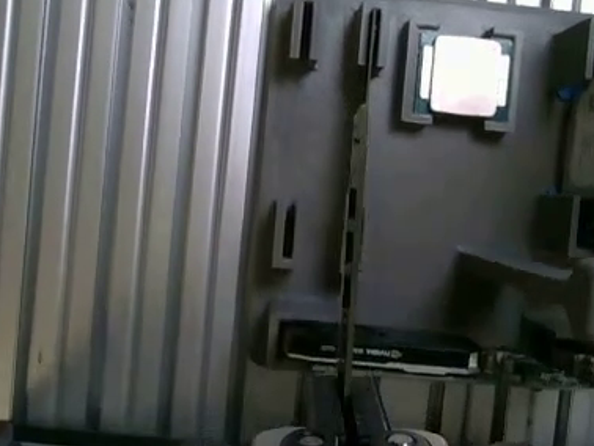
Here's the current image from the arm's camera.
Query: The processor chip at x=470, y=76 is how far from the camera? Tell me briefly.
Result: The camera sees the processor chip at x=470, y=76 at a depth of 339 mm.
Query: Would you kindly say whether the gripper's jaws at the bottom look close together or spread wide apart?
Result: Close together
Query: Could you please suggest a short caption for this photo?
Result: Robot gripper above a tray of computer parts
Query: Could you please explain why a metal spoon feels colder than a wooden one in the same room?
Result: Metal conducts heat away from your hand faster than wood does.
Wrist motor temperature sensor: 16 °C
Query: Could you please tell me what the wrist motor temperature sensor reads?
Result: 16 °C
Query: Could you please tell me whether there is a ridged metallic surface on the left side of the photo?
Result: Yes, there is.
